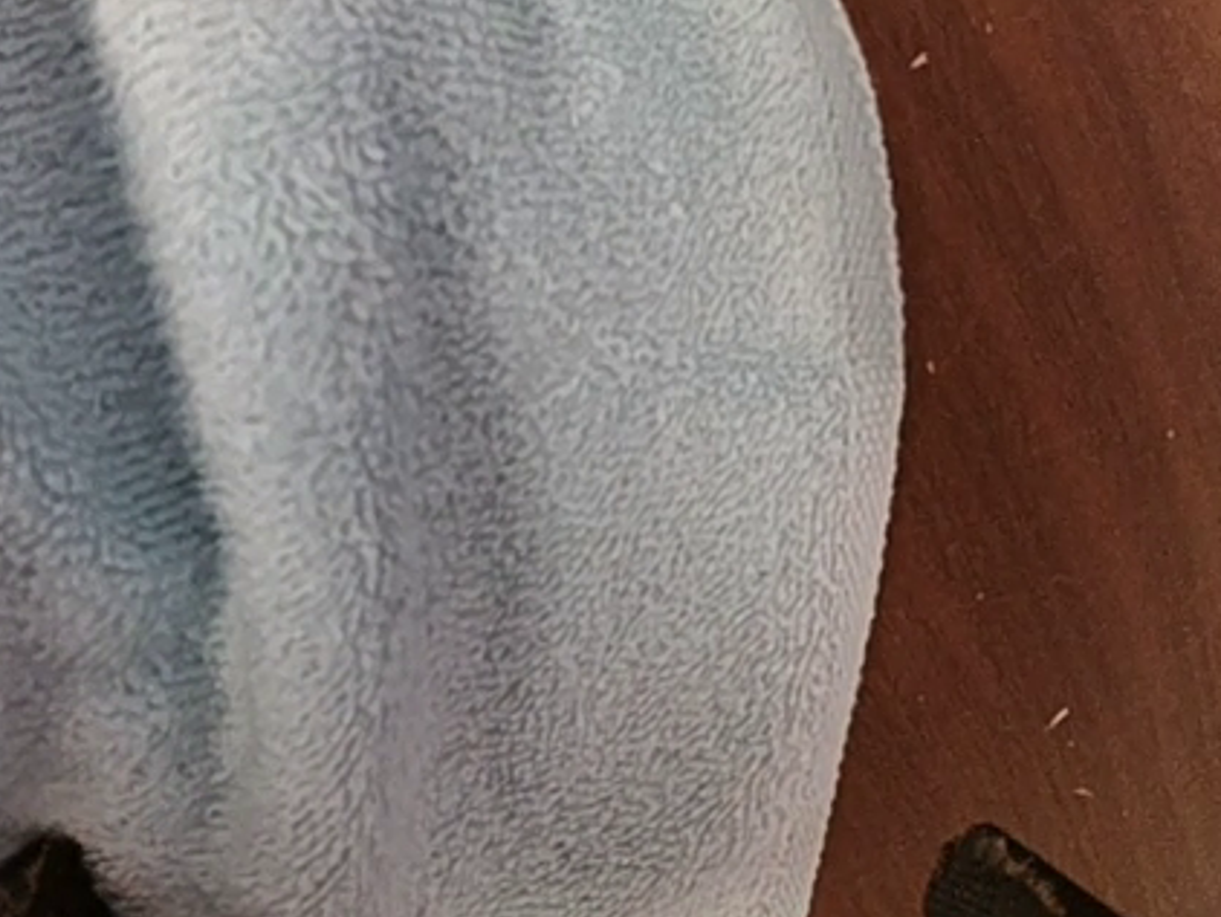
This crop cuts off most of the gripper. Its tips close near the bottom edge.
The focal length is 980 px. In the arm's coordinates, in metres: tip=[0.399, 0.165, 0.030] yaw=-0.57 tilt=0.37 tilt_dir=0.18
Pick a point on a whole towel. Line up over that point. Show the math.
Whole towel: at (235, 287)
Going straight down, the gripper lands at: (481, 827)
Error right in the picture ≈ -0.022 m
Error up in the picture ≈ 0.064 m
Picture right, in the arm's axes = (cos(yaw), sin(yaw)) = (cos(-0.57), sin(-0.57)) = (0.842, -0.540)
Picture up, in the arm's axes = (-sin(yaw), cos(yaw)) = (0.540, 0.842)
Move = error right × picture right + error up × picture up = -0.022 × (0.842, -0.540) + 0.064 × (0.540, 0.842) = (0.016, 0.066) m
New position = tip + move = (0.399, 0.165) + (0.016, 0.066) = (0.415, 0.231) m
Length of the move = √(0.016² + 0.066²) = 0.068 m
Lined up to begin with (within 0.02 m)? 0.068 ≥ 0.02, so no
